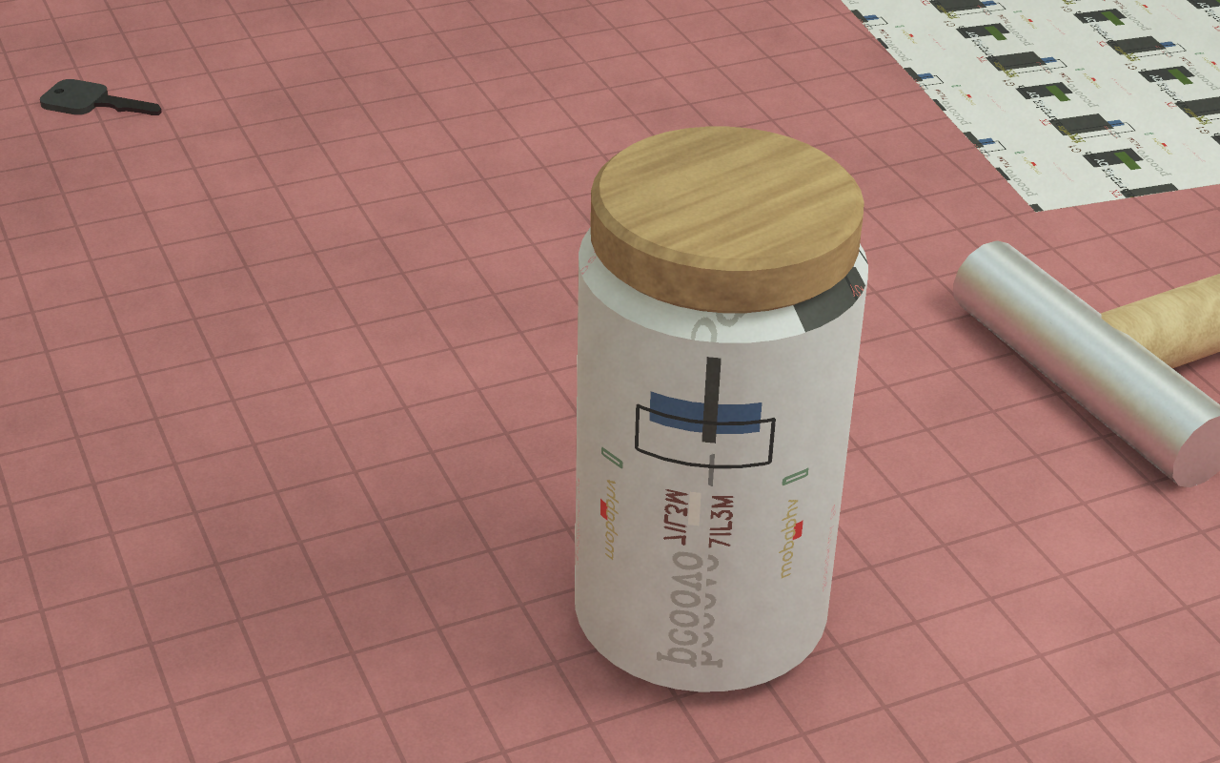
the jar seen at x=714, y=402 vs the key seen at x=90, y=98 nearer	the jar
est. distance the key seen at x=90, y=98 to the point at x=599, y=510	37.9cm
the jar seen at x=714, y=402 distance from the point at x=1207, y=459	20.9cm
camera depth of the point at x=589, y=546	50.2cm
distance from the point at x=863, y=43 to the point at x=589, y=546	39.7cm
